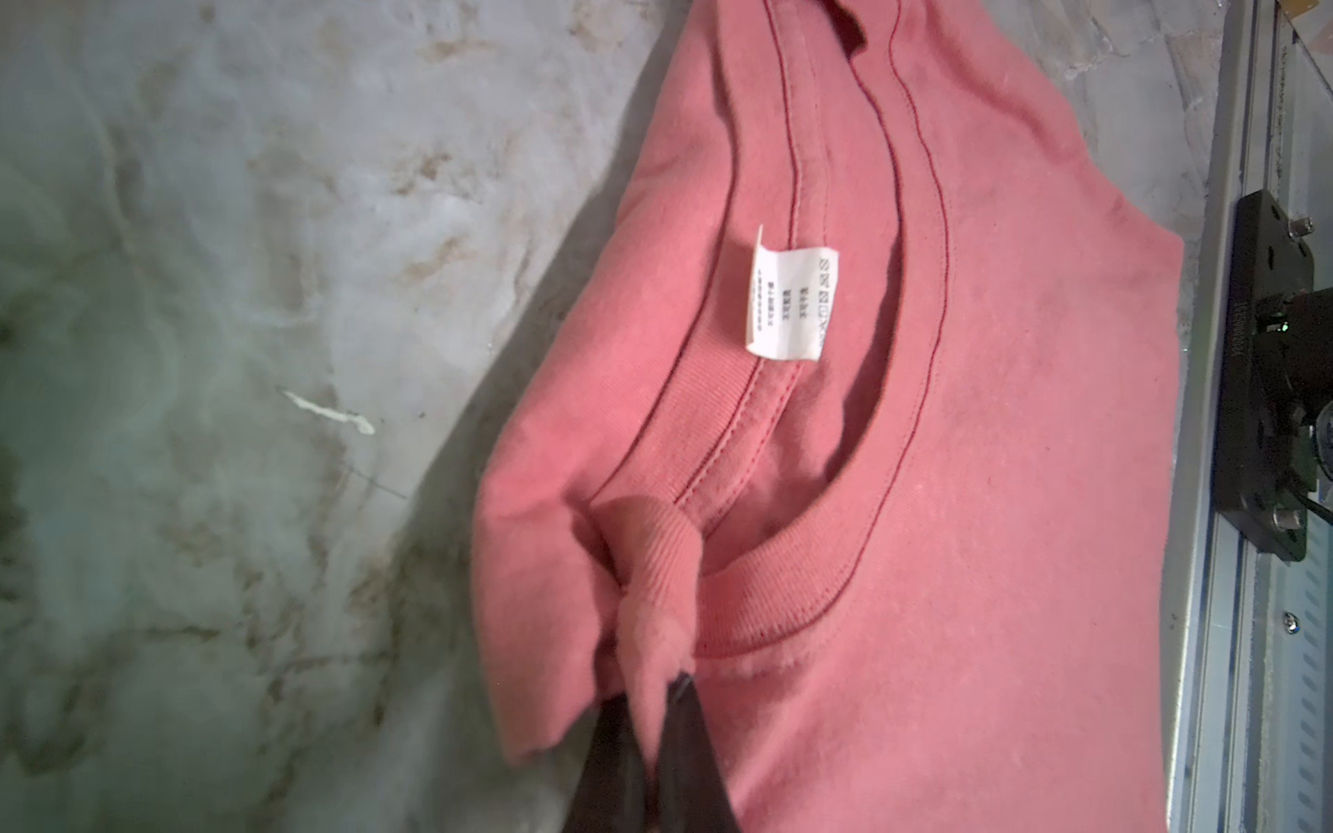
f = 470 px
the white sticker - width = 0.02 m
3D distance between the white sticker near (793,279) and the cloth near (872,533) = 0.06 m
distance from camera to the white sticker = 0.11 m
